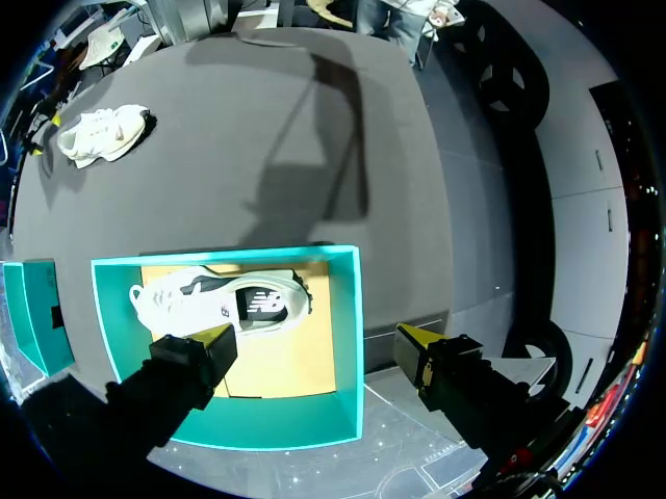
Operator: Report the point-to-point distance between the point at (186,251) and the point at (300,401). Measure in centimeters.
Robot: Around 34.4cm, point to point.
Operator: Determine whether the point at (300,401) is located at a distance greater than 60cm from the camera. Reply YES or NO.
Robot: NO.
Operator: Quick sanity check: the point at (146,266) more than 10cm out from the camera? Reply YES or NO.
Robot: YES.
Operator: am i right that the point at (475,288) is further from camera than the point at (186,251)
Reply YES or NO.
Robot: YES.
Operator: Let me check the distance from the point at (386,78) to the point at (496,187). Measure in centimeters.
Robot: approx 172.3cm
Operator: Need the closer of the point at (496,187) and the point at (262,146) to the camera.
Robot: I'd say the point at (262,146).
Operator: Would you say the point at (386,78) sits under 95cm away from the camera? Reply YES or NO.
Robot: YES.
